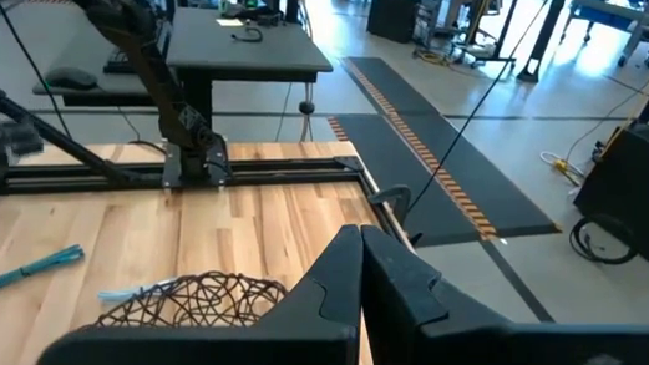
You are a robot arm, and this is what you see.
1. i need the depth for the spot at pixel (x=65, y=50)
The depth is 118.7 cm.
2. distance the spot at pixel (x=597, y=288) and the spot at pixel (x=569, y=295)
About 18.9 cm apart.
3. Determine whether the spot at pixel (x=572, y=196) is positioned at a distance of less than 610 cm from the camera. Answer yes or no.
Yes
